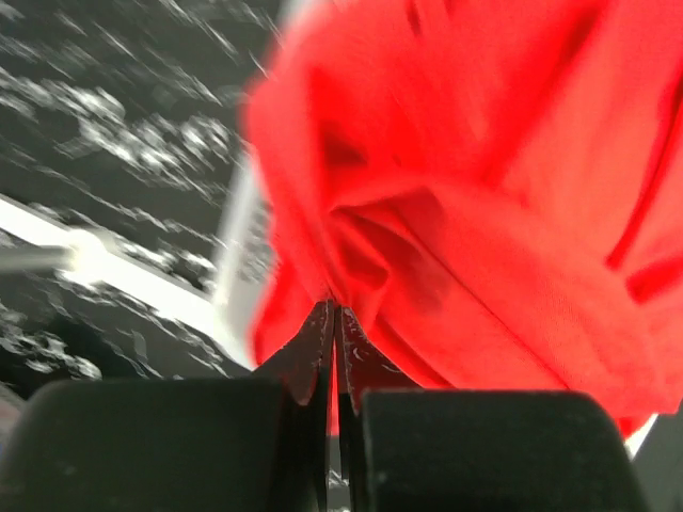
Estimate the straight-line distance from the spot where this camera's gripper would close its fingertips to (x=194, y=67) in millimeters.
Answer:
350

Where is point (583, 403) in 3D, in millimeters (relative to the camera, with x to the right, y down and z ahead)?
(20, 12, 34)

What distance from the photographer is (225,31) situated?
0.384 m

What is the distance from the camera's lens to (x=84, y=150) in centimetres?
44.3

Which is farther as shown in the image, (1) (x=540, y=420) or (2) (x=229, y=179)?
(2) (x=229, y=179)

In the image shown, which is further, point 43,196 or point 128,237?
point 43,196

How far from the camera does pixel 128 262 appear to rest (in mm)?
414

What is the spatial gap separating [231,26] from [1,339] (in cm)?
45.8

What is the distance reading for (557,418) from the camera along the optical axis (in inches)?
1.28

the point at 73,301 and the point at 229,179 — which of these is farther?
the point at 73,301

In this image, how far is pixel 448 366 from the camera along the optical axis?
0.187 meters

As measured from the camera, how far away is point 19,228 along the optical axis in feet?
1.488

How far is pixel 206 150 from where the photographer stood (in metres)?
0.399

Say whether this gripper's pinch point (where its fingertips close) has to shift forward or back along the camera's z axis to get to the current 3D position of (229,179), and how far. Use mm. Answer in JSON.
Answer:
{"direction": "forward", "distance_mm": 245}

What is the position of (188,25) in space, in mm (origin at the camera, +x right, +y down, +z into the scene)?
(-149, -226, 395)

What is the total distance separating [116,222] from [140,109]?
0.120 m

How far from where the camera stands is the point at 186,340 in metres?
0.422

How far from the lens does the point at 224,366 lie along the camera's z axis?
0.410 m

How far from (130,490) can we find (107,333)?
492 mm

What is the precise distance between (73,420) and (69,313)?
1.716 ft

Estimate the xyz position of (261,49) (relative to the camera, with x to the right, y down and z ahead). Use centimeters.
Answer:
(-7.3, -19.1, 37.5)

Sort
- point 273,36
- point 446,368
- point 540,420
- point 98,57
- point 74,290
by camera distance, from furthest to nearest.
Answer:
point 74,290 > point 98,57 > point 273,36 > point 446,368 > point 540,420

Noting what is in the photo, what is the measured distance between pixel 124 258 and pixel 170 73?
0.626 feet

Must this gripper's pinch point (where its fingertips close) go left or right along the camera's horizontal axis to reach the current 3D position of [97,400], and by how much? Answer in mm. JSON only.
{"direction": "left", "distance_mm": 18}

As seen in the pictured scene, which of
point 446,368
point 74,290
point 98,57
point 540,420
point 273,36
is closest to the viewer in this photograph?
point 540,420

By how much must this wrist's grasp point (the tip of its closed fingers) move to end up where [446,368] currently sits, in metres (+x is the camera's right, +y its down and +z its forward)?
(0.049, 0.030, 0.038)

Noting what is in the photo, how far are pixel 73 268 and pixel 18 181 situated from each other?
16.1 cm
